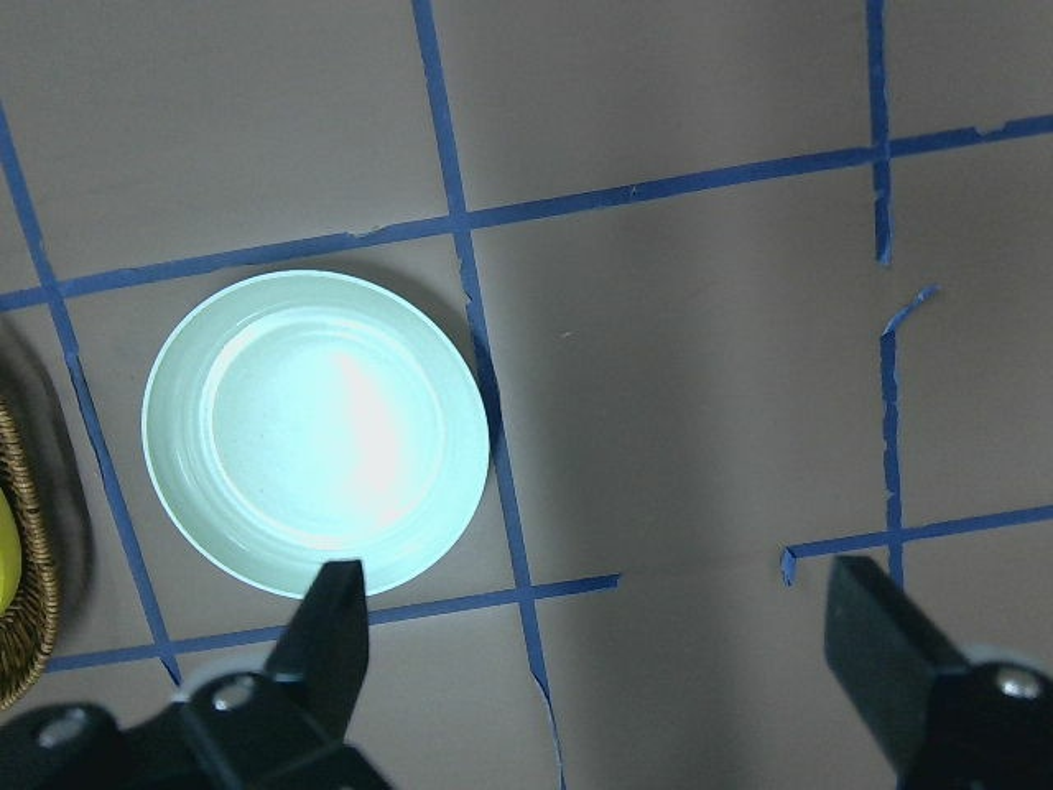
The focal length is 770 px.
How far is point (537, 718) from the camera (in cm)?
52.1
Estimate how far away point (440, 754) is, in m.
0.528
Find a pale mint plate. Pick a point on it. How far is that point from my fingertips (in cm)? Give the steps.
Where the fingertips would meet: at (595, 578), depth ≈ 15.9 cm
Pale mint plate: at (316, 418), depth ≈ 45.7 cm
Forward = object depth − fingertip depth = 45.7 − 15.9 = 29.8 cm
Right of the fingertips ≈ -14.4 cm
Down from the fingertips ≈ -2.2 cm
Distance = √(forward² + right² + down²) = √(29.8² + (-14.4)² + (-2.2)²) = 33.2 cm
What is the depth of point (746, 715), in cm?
52.4
